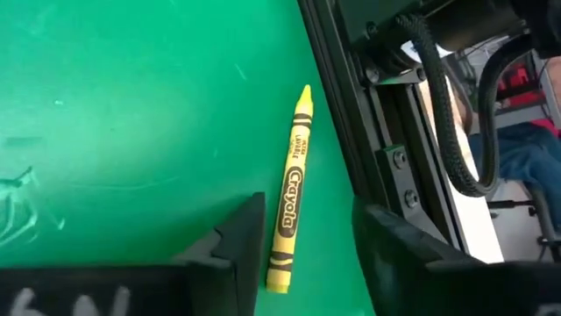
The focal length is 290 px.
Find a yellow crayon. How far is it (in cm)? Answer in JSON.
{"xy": [289, 207], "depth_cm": 12.5}
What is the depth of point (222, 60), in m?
0.125
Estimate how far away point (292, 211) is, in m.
0.125
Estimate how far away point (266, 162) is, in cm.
12.9
